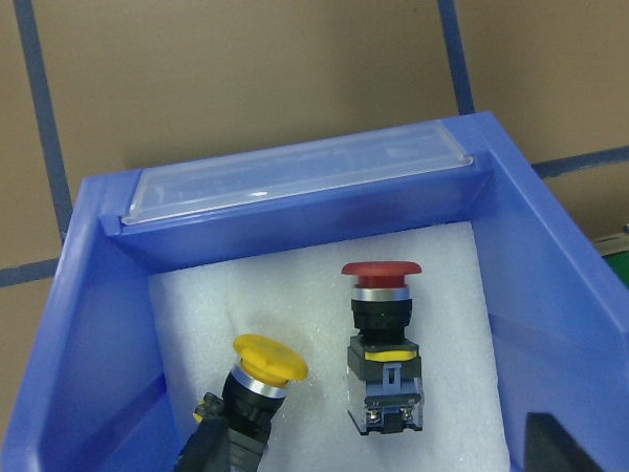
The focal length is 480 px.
The red-capped button at (375, 275) appears at a camera distance of 8.7 inches.
The yellow-capped button at (270, 362) appears at a camera distance of 8.5 inches.
The blue bin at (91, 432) appears at a camera distance of 6.8 inches.
